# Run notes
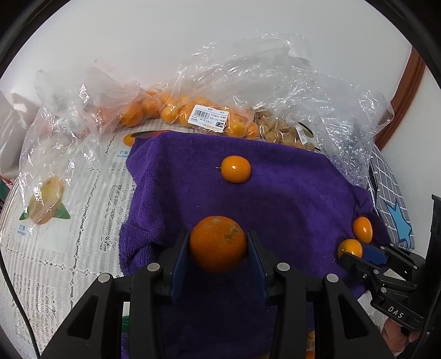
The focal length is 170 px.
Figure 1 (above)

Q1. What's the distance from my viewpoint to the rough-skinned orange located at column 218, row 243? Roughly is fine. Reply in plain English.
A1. It's roughly 102 mm from the lens.

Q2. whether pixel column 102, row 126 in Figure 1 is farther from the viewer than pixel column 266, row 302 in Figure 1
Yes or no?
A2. yes

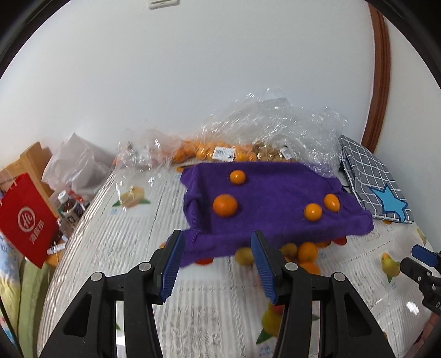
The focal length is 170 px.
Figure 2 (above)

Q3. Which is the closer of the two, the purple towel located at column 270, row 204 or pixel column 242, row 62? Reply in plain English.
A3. I'd say the purple towel located at column 270, row 204.

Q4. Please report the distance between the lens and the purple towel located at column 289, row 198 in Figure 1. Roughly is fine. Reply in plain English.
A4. 200 mm or so.

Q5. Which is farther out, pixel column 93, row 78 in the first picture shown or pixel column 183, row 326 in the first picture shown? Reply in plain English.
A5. Pixel column 93, row 78 in the first picture shown is further.

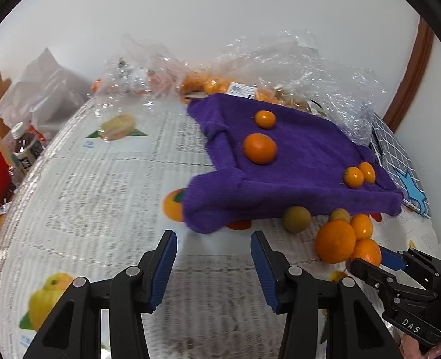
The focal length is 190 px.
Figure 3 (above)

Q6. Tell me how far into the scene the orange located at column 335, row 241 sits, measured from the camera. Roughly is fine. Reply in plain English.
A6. That's 136 mm.

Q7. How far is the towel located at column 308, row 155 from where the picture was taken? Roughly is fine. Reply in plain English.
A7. Approximately 273 mm.

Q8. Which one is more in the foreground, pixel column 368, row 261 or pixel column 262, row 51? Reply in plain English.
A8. Pixel column 368, row 261, I think.

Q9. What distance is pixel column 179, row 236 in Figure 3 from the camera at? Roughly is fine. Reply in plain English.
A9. It's roughly 146 mm from the lens.

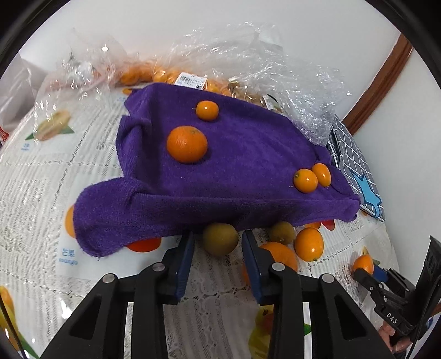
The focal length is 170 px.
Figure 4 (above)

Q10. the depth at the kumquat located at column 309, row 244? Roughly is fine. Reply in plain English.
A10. It's 141 mm away.

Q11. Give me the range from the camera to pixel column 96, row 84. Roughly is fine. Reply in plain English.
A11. Depth: 171 mm.

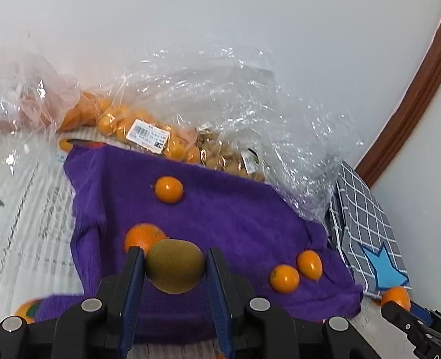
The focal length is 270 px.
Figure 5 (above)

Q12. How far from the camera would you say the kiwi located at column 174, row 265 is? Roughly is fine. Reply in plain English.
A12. It's 108 mm away.

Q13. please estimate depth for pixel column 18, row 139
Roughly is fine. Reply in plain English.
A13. 239 mm.

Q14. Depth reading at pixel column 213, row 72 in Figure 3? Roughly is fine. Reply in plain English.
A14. 373 mm from the camera.

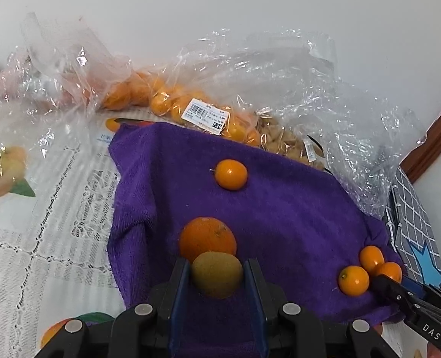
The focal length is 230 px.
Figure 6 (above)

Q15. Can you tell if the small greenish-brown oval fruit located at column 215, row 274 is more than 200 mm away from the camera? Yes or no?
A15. no

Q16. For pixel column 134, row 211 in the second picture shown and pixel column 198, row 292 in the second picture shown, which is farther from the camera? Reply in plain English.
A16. Pixel column 134, row 211 in the second picture shown is the farther one.

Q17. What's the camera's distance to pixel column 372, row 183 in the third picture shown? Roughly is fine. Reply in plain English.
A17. 257 mm, roughly.

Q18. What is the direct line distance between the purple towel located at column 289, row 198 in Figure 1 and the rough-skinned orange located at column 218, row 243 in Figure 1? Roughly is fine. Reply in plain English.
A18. The distance is about 135 mm.

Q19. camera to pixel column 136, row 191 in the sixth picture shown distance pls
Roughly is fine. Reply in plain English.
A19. It's roughly 152 mm from the lens.

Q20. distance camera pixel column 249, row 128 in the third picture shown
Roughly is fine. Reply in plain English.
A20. It's 288 mm away.

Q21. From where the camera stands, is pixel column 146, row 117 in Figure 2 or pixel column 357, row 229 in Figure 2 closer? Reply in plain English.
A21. The closer one is pixel column 357, row 229 in Figure 2.

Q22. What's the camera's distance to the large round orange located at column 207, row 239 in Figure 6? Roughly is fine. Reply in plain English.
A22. Somewhere near 150 mm.

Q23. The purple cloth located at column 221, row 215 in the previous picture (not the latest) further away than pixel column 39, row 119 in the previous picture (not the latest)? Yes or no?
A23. yes

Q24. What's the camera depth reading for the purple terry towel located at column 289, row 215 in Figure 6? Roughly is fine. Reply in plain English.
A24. 257 mm, roughly.

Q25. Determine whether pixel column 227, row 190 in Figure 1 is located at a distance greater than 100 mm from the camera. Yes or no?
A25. yes

